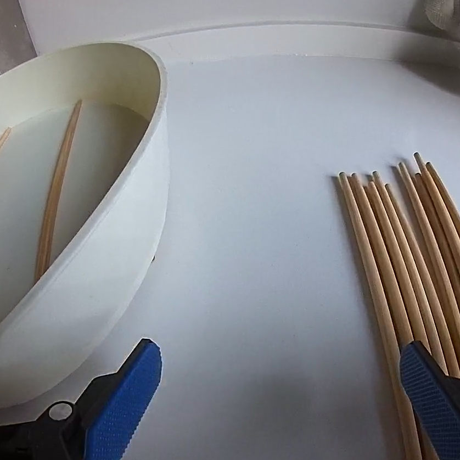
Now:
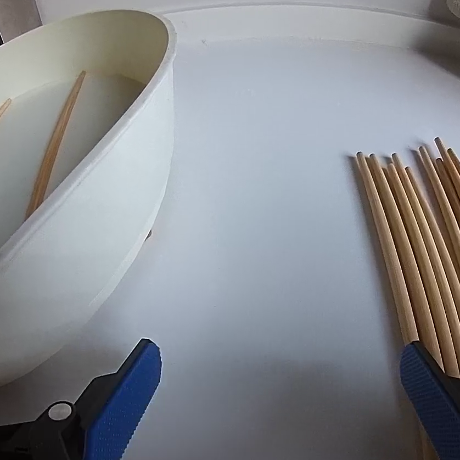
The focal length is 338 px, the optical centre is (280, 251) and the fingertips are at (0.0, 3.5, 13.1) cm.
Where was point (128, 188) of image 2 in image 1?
[137, 222]
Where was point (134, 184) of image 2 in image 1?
[141, 218]
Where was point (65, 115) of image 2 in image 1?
[66, 144]
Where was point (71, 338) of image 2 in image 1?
[86, 355]
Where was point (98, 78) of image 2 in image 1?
[94, 107]
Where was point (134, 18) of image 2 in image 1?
[125, 52]
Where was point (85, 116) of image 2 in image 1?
[86, 145]
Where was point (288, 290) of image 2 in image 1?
[278, 303]
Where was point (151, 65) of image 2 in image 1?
[146, 102]
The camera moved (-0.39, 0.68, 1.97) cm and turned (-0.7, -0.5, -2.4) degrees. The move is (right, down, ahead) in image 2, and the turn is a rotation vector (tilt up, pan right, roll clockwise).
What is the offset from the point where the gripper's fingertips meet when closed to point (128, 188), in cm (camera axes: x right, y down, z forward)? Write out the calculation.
In image 1: (137, 222)
Lens distortion: too large to triangulate
Depth by eye: about 11.3 cm
Right of the camera: about -5.6 cm
Down from the camera: about -2.3 cm
Offset = (right, down, depth) - fingertips = (-5.6, -2.3, 11.3) - (0.0, 3.5, 13.1) = (-5.6, -5.8, -1.8) cm
Is that point where the fingertips would close? no
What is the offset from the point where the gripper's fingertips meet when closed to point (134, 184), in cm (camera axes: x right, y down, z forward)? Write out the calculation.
In image 1: (141, 218)
Lens distortion: too large to triangulate
Depth by eye: about 11.7 cm
Right of the camera: about -5.5 cm
Down from the camera: about -2.5 cm
Offset = (right, down, depth) - fingertips = (-5.5, -2.5, 11.7) - (0.0, 3.5, 13.1) = (-5.5, -6.0, -1.4) cm
Is that point where the fingertips would close? no
